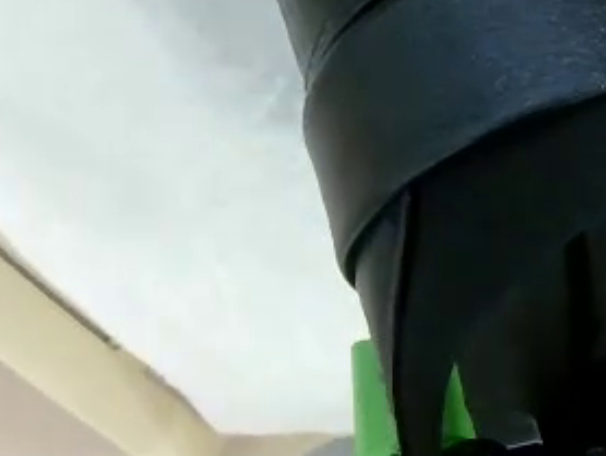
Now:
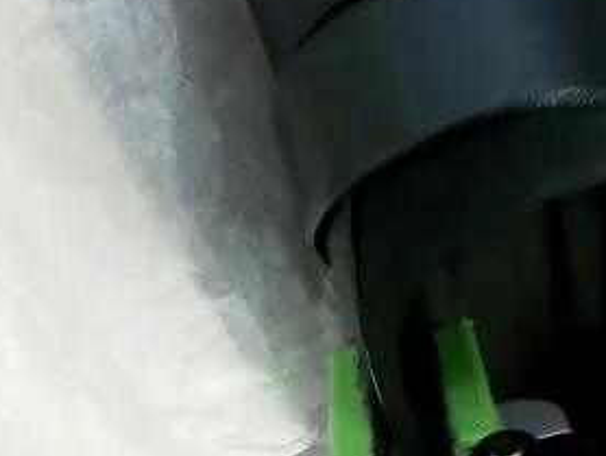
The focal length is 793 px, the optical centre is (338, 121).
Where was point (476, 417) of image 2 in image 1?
on the gripper
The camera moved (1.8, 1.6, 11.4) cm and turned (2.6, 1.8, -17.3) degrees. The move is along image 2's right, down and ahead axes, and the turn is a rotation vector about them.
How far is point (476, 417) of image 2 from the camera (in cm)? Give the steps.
In image 1: it moves with the camera, so can't triangulate
Estimated depth ≈ 10.8 cm
